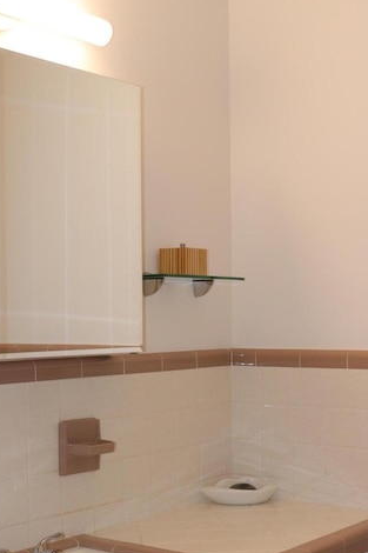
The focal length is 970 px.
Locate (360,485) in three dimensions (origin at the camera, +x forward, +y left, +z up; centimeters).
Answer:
(281, -52, -62)

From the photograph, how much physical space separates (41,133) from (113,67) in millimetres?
527

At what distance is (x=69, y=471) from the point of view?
2.47 meters

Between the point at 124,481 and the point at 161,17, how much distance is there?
134 centimetres

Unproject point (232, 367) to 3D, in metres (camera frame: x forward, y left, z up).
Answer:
(3.13, -0.16, -0.30)

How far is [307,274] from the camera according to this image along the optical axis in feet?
9.81

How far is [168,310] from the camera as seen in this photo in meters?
2.90

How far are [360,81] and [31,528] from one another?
5.19ft

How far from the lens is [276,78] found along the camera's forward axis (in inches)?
121

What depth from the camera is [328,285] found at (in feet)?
9.66

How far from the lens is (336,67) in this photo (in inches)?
116

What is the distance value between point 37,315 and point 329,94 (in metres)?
1.23

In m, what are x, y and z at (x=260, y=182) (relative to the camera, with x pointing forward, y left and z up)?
(3.11, -0.24, 0.29)

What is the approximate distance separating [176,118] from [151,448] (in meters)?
0.99

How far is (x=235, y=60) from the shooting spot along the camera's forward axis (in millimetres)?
3173

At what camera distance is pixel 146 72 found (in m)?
2.85

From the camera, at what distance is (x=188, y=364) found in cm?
294

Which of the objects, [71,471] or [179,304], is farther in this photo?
[179,304]

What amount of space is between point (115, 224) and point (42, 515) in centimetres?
76

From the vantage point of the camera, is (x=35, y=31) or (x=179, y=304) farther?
(x=179, y=304)
